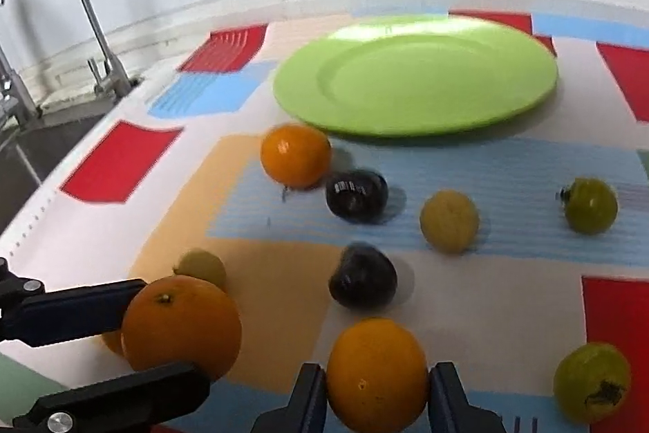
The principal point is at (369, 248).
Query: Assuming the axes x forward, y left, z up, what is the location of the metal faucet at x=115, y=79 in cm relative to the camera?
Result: (42.4, 32.8, 22.6)
